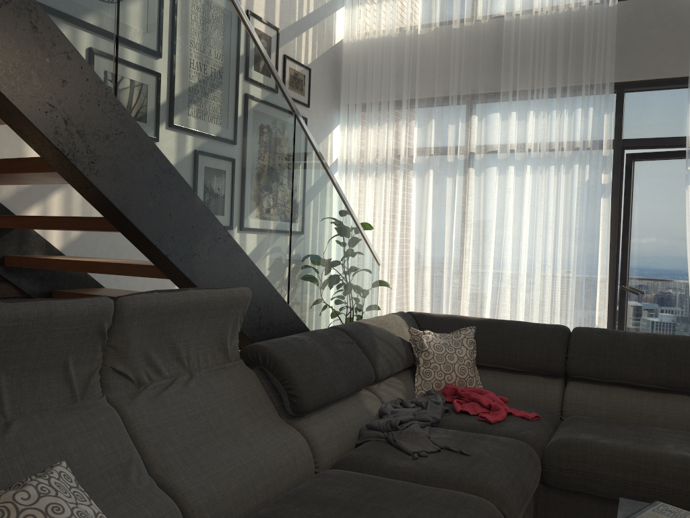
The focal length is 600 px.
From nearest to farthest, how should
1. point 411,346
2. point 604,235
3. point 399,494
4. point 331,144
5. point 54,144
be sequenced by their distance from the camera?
point 54,144, point 399,494, point 411,346, point 604,235, point 331,144

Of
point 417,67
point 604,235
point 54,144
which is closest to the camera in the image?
point 54,144

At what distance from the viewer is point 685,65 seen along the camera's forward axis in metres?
4.38

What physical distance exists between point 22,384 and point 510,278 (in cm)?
404

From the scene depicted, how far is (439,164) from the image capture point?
5132mm

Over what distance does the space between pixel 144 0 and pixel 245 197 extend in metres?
0.83

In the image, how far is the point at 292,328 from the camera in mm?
2776

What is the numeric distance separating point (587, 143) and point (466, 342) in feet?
7.67

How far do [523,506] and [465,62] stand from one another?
3.87m

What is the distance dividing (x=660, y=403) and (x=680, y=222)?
2329mm

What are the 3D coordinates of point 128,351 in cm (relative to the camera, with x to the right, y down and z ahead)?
(-63, 27, 174)

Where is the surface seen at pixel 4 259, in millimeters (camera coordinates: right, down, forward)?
(-1574, 2, 2761)

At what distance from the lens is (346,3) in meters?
5.44

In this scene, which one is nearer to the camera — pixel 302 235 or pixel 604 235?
pixel 302 235

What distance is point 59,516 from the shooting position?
118cm

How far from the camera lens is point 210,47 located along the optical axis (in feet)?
7.38

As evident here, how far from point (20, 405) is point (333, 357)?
1.27 meters

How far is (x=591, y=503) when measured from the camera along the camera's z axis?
2.32 metres

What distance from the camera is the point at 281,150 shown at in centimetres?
270

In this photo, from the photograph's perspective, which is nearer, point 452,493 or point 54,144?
point 54,144

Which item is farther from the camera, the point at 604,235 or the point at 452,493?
the point at 604,235

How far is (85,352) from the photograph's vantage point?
1621 mm

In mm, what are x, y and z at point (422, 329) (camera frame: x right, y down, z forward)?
(447, 408, 3465)
